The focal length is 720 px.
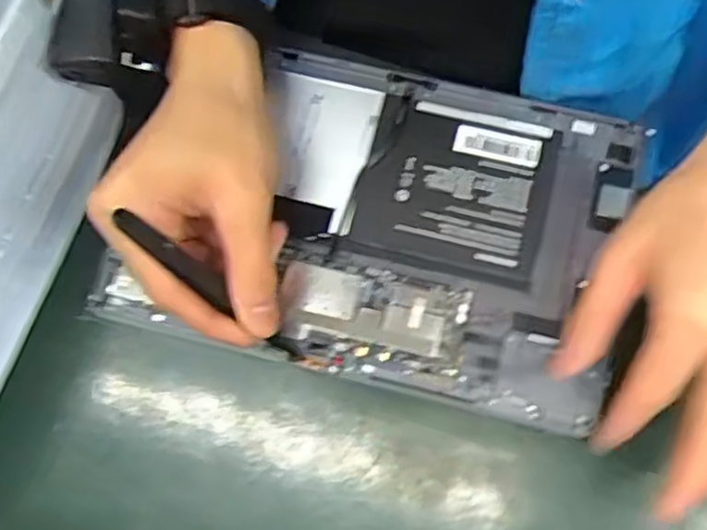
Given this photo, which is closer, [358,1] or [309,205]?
[309,205]

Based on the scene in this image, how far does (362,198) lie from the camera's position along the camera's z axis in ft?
1.249

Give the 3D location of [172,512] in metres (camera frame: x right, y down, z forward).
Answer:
(-0.093, 0.128, 0.376)

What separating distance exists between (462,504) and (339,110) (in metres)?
0.218

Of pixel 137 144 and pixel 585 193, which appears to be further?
pixel 585 193

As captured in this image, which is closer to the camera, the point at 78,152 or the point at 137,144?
the point at 137,144

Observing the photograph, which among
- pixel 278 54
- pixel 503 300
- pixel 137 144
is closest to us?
pixel 137 144

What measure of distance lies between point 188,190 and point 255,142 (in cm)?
3.9

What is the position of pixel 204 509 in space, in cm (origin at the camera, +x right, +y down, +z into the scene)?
(-7.7, 12.6, 37.6)

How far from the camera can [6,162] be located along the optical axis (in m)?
0.344

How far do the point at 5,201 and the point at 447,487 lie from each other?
26.0 cm

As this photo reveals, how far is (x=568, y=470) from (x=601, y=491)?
0.019 meters

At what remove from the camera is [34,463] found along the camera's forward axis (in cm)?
38.5

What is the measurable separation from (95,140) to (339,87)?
0.454 feet

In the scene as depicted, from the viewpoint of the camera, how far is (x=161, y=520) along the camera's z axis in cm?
37.4

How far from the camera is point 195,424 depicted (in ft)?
1.261

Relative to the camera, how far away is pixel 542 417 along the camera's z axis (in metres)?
0.348

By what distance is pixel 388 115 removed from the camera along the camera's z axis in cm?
39.1

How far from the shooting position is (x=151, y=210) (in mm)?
307

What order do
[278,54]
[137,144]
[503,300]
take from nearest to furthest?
[137,144] < [503,300] < [278,54]

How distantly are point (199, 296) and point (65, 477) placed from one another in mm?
140

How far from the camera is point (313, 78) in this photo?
1.334 feet

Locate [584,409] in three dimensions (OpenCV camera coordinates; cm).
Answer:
(11.1, 7.0, 34.4)
